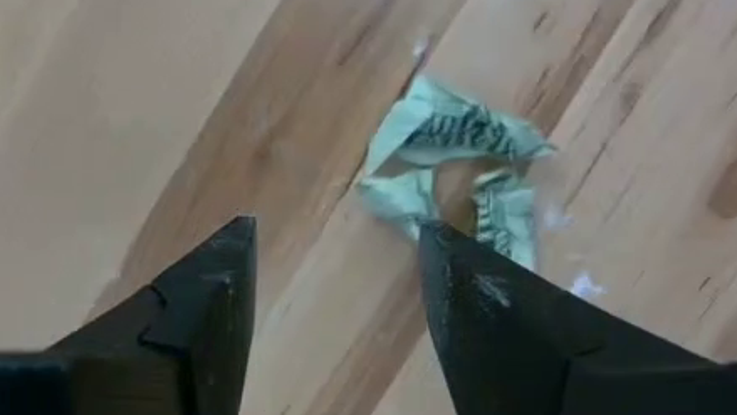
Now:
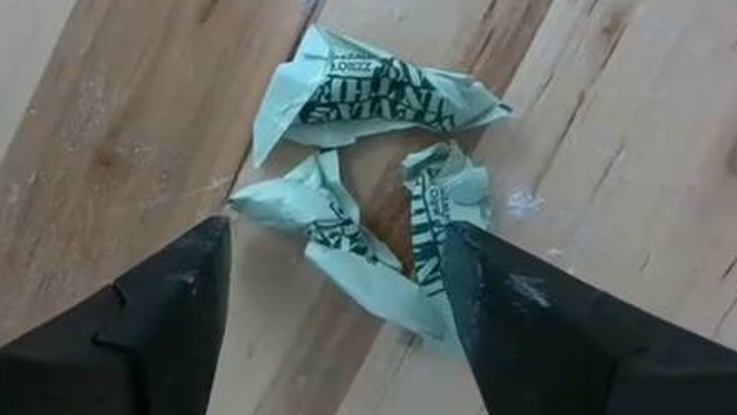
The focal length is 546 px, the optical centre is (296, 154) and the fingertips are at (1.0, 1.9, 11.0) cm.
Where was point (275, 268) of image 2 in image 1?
[374, 246]
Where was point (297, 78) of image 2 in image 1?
[408, 112]
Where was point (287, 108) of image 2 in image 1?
[399, 134]
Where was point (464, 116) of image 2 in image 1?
[522, 151]
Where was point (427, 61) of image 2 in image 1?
[499, 108]
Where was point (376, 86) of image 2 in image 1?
[464, 124]
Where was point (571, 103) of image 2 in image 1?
[596, 148]
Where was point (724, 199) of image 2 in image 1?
[704, 229]
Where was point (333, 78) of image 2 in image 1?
[435, 115]
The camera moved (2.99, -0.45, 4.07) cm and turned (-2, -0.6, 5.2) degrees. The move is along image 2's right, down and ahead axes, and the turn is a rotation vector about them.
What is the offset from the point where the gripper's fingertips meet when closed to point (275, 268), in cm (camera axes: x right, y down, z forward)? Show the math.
Same point in image 1: (374, 246)
Lens distortion: small
With the camera's turn undone = (374, 246) rotated by (2, 0.6, -5.2) degrees = (387, 219)
Parallax in x = 387 - 275 = 112 px
Pixels from centre = 387 - 296 = 91 px
Depth = (focal length * move right - pixels from centre * move ahead) / parallax = (546 * 2.99 - 91 * 4.07) / 112 = (1632.54 - 370.37) / 112 = 1262.17 / 112 = 11.3 cm
Right of the camera = (x - centre x) * depth / focal length = (275 - 296) * 11.3 / 546 = -0.4 cm
Down from the camera = (y - centre y) * depth / focal length = (268 - 154) * 11.3 / 546 = 2.4 cm
Offset = (right, down, depth) - fingertips = (-0.4, 2.4, 11.3) - (1.0, 1.9, 11.0) = (-1.4, 0.5, 0.3) cm
Would the fingertips close on that exact spot? yes
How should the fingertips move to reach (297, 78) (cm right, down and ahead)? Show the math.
Same point in image 1: (408, 112)
Lens distortion: small
With the camera's turn undone = (408, 112) rotated by (2, 0.6, -5.2) degrees = (409, 82)
Parallax in x = 409 - 297 = 112 px
Pixels from centre = 409 - 296 = 113 px
Depth = (focal length * move right - pixels from centre * move ahead) / parallax = (546 * 2.99 - 113 * 4.07) / 112 = (1632.54 - 459.91) / 112 = 1172.63 / 112 = 10.5 cm
Right of the camera = (x - centre x) * depth / focal length = (297 - 296) * 10.5 / 546 = 0.0 cm
Down from the camera = (y - centre y) * depth / focal length = (78 - 154) * 10.5 / 546 = -1.5 cm
Offset = (right, down, depth) - fingertips = (0.0, -1.5, 10.5) - (1.0, 1.9, 11.0) = (-1.0, -3.4, -0.5) cm
Would the fingertips close on that exact spot? no
